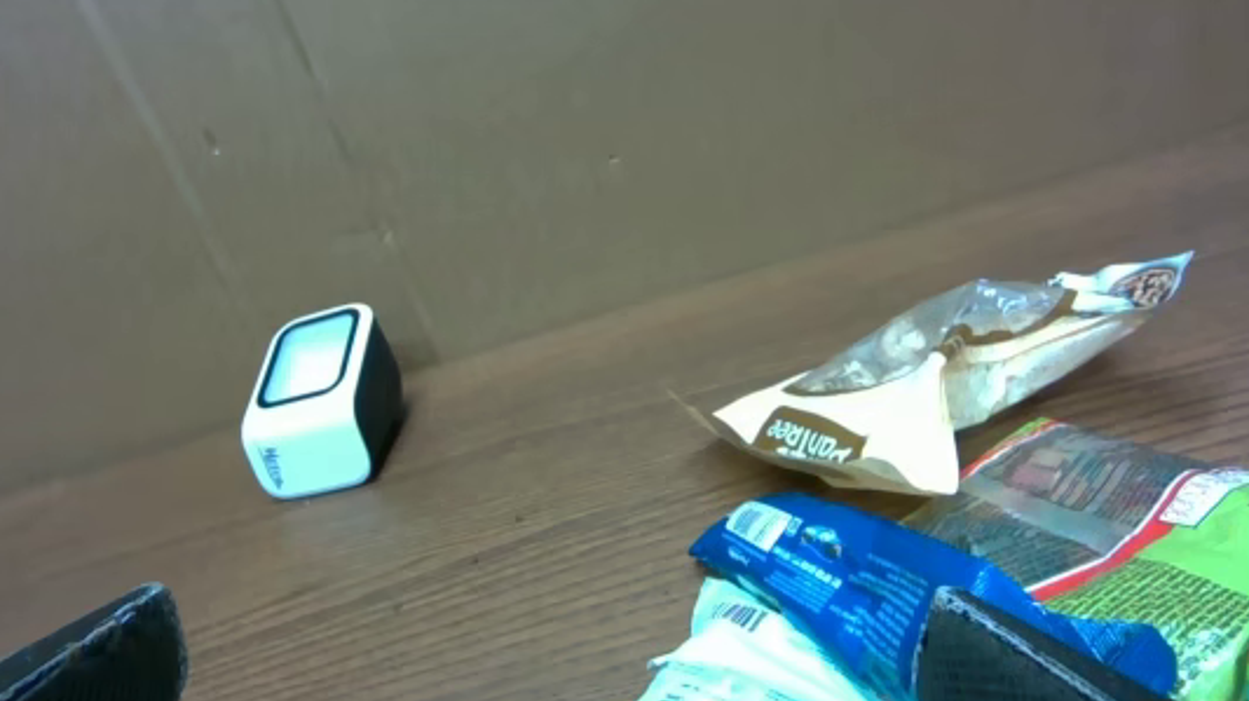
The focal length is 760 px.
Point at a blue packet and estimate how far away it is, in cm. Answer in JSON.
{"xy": [847, 570], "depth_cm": 25.3}
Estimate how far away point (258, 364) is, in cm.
68.4
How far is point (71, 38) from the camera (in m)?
0.572
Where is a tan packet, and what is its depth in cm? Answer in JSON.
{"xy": [851, 423], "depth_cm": 33.8}
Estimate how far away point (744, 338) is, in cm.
52.4
